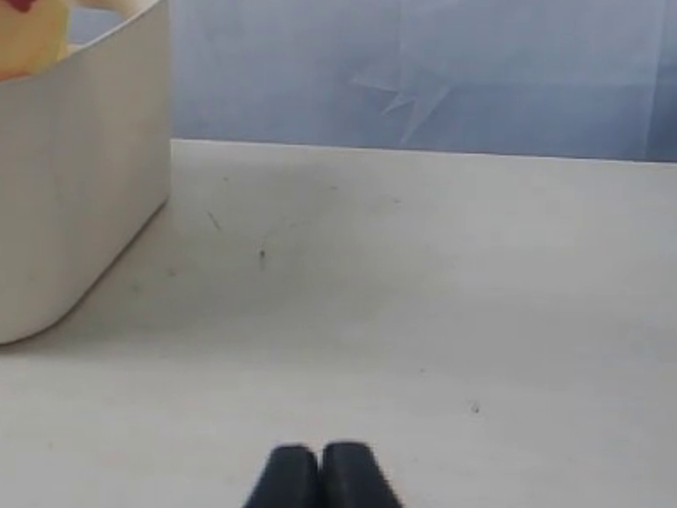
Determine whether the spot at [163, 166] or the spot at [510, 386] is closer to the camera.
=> spot at [510, 386]
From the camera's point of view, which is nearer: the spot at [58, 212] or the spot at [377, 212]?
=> spot at [58, 212]
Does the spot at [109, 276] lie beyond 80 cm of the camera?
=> no
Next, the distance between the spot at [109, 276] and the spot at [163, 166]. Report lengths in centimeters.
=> 9.9
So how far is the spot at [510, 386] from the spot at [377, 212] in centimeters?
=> 19.9
